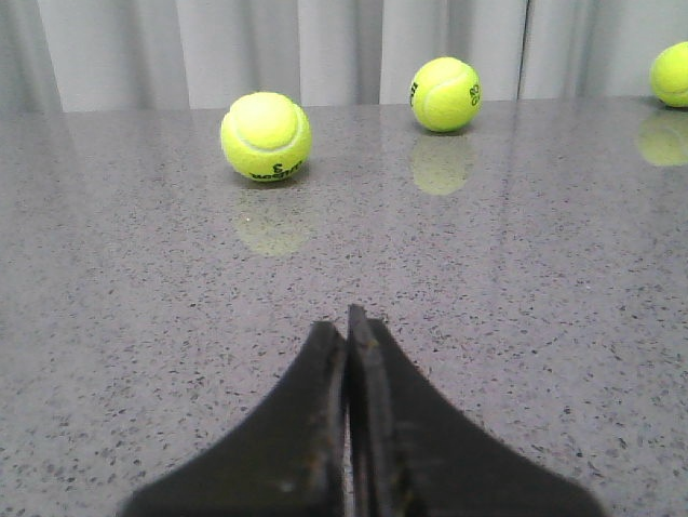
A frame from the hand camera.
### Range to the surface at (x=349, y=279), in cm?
roughly 28.2 cm

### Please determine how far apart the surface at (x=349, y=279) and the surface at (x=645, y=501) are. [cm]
roughly 16.0 cm

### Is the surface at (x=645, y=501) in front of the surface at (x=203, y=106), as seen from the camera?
yes

